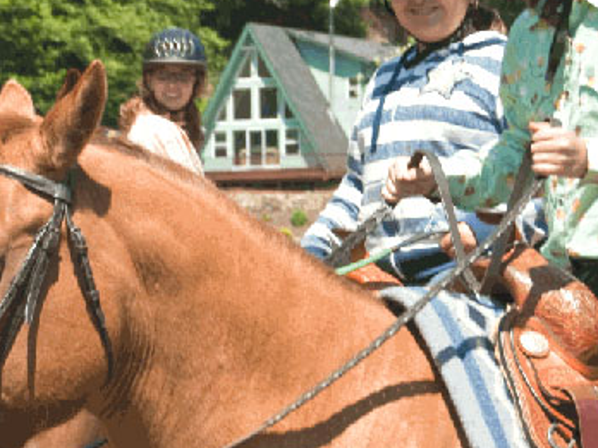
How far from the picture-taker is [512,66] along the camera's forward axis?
3.42m

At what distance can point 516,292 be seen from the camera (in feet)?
10.2

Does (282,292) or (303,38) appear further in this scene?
(303,38)

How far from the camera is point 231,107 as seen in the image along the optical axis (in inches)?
1953

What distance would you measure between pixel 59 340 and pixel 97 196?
36cm

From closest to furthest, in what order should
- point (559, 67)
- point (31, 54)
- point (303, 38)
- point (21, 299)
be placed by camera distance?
point (21, 299) → point (559, 67) → point (31, 54) → point (303, 38)

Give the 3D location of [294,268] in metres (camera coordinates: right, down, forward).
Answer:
(-0.01, 0.12, 3.03)

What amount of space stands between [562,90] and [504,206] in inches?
40.4

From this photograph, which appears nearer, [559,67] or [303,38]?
[559,67]

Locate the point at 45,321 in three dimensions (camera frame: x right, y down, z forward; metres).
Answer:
(-0.58, 0.22, 2.62)

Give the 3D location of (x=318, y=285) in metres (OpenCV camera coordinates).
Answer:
(0.05, 0.17, 3.06)

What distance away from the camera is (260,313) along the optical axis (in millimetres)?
2918

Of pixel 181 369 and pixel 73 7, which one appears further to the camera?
pixel 73 7

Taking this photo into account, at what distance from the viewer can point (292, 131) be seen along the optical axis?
48.8 metres

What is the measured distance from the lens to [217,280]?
287 cm

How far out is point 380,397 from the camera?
2934 millimetres

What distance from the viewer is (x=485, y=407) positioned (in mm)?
2838

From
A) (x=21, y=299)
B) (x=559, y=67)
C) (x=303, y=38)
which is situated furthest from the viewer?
(x=303, y=38)

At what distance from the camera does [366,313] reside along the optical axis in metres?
3.11

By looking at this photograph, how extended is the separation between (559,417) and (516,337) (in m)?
0.24

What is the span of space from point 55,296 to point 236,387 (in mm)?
544

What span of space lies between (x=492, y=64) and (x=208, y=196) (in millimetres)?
1619

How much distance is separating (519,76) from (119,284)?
1419mm
